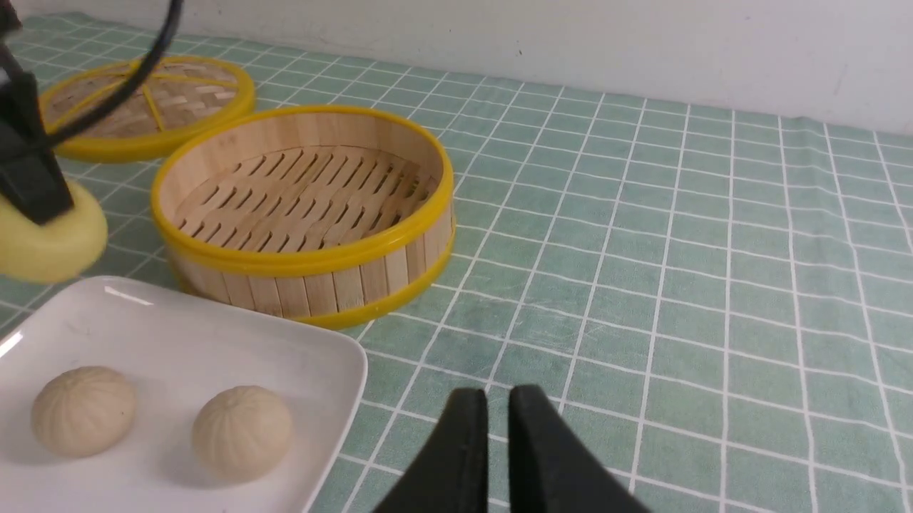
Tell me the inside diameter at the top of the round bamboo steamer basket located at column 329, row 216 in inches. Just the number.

8.7

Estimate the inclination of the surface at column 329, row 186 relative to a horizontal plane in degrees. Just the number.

1

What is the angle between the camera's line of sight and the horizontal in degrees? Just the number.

38

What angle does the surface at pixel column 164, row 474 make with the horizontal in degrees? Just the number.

2

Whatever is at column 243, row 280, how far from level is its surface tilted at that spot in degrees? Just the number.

89

